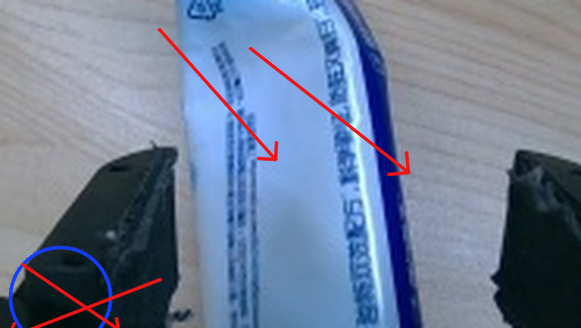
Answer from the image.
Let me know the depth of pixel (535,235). 91 millimetres.
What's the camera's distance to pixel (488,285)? 152 millimetres.
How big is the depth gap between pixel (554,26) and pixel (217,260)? 51 millimetres.
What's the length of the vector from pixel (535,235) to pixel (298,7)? 66 millimetres.
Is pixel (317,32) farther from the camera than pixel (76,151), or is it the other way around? Pixel (76,151).
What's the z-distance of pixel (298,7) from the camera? 133 millimetres.
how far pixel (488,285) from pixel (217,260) 64 millimetres.
